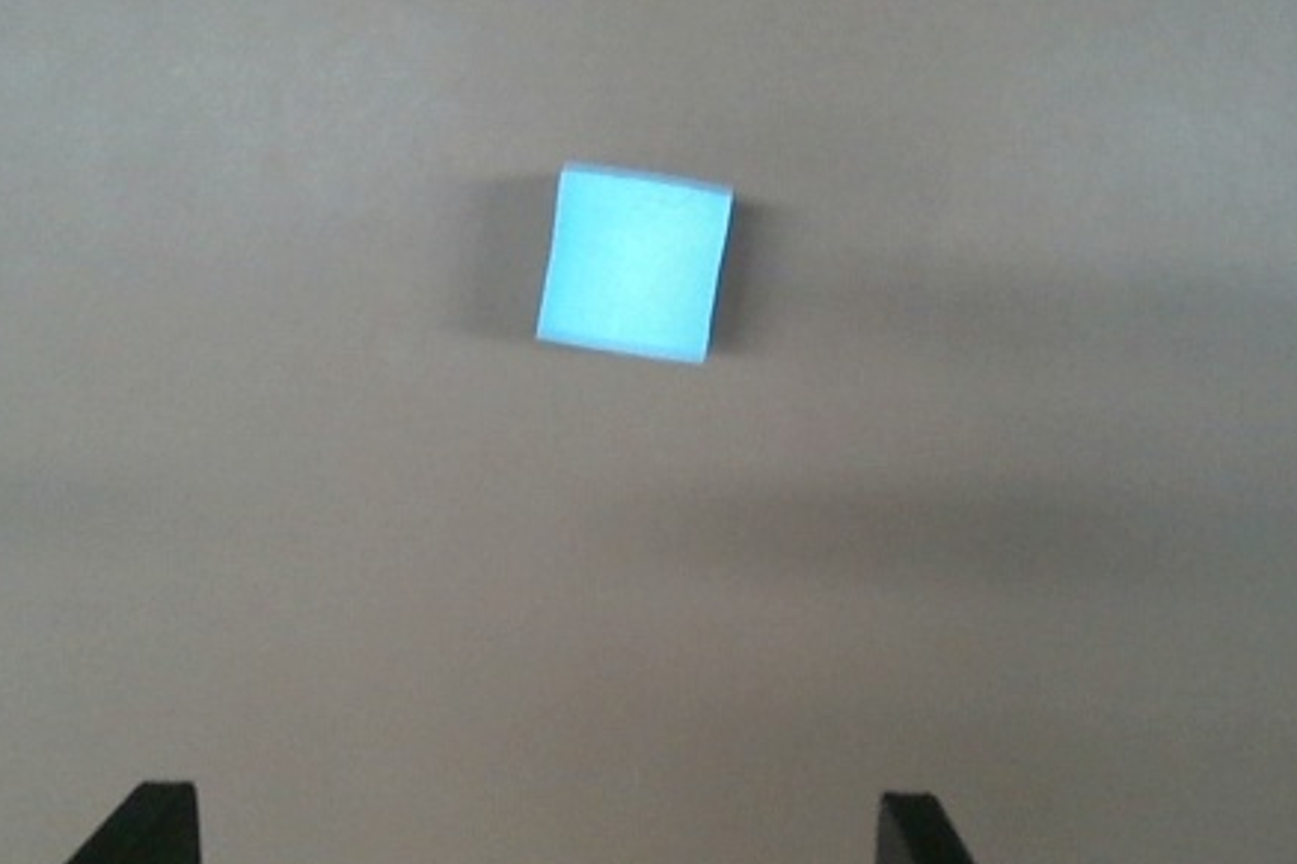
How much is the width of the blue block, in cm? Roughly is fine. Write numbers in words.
Six centimetres
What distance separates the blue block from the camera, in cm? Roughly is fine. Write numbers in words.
Thirty-nine centimetres
